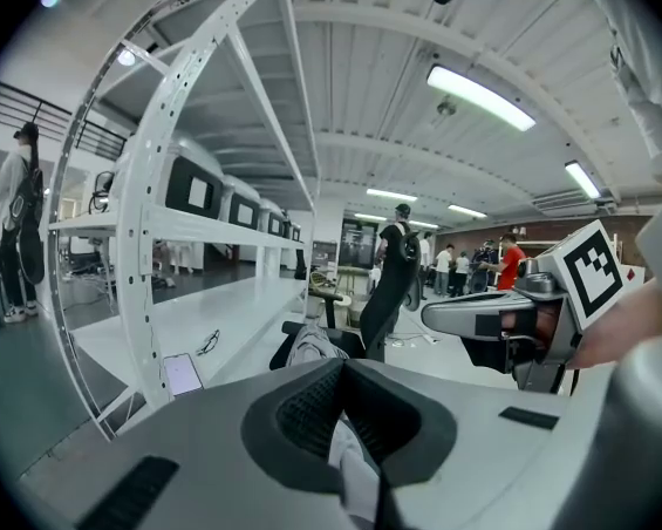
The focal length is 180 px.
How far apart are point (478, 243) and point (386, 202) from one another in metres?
3.087

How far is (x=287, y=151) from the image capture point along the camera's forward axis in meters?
0.738

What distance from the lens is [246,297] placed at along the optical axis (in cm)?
111.0

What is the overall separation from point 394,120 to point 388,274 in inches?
92.76

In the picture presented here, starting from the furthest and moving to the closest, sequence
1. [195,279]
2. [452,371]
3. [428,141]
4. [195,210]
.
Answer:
[195,279]
[428,141]
[452,371]
[195,210]

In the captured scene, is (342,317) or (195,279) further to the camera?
(195,279)

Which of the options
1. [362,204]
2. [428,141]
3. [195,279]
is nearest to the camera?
[428,141]

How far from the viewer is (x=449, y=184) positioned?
3.327m

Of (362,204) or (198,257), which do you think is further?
(362,204)

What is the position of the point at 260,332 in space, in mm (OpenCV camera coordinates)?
(-291, 275, 676)

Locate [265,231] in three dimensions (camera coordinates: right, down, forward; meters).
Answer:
(-0.391, -0.200, 1.020)

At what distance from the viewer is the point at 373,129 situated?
2.297 meters

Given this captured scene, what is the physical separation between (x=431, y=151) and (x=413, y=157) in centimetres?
37.8

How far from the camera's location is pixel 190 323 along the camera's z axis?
1.933 ft

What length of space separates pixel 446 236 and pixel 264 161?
601.7 centimetres

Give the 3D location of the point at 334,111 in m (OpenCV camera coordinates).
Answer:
(0.024, -2.126, 2.032)

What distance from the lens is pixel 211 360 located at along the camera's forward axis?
1.330ft

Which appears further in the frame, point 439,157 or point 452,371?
point 439,157

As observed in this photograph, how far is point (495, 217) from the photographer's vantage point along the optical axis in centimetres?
397.2

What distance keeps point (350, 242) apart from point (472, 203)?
367.0 cm

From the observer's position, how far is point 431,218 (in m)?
5.006

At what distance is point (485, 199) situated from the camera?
340.5 centimetres

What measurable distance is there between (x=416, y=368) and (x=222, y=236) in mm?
1938
